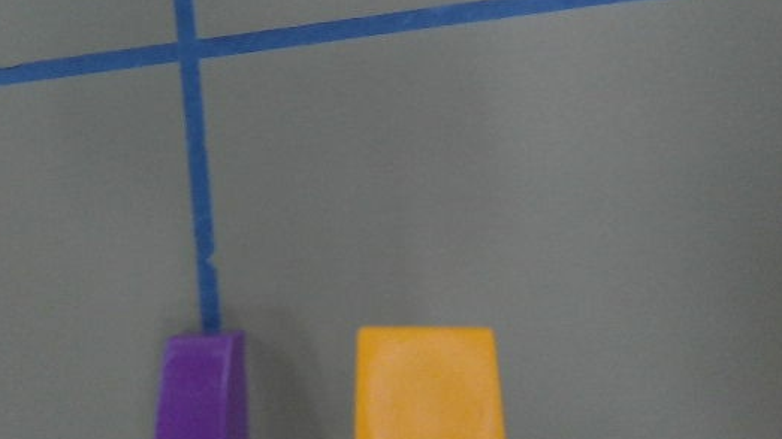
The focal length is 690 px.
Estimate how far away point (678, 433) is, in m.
0.302
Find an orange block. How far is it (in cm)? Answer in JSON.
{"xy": [431, 429], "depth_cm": 14.7}
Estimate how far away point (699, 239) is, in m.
0.307
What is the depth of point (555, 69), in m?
0.320
